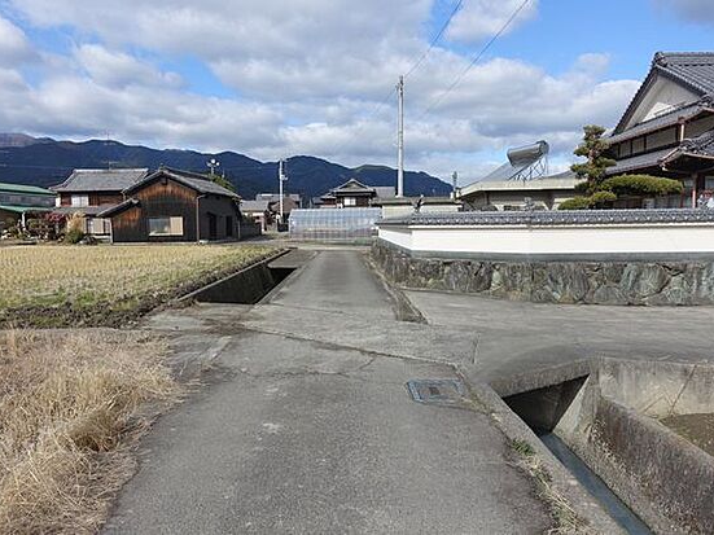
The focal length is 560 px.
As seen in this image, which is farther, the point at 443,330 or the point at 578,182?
the point at 578,182

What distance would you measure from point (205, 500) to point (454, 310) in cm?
770

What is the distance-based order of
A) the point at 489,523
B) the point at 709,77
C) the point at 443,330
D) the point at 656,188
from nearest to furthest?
the point at 489,523, the point at 443,330, the point at 656,188, the point at 709,77

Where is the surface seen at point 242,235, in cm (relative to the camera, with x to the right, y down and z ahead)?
(-1143, -325, 5656)

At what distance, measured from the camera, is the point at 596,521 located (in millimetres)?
3095

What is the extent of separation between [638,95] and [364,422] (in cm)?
2129

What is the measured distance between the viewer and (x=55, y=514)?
9.90 ft

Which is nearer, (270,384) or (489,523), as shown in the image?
(489,523)

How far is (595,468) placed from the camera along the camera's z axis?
575 centimetres

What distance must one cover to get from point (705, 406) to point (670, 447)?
247 centimetres

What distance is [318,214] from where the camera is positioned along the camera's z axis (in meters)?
48.3

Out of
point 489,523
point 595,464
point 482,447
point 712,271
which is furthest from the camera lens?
point 712,271

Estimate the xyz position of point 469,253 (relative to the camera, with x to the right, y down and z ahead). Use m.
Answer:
(2.54, -0.32, 12.73)

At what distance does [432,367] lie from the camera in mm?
6587

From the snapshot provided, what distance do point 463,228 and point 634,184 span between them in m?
5.80

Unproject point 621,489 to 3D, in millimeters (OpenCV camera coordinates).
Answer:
(2396, 2009, 5135)

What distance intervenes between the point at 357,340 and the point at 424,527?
16.0 ft

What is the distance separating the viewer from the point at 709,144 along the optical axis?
1385 centimetres

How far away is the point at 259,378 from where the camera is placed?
19.6 feet

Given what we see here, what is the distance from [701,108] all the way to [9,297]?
17.2 metres

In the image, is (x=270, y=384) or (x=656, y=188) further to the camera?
(x=656, y=188)

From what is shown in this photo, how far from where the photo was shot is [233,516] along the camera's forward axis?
316cm

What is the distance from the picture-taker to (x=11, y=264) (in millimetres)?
20803
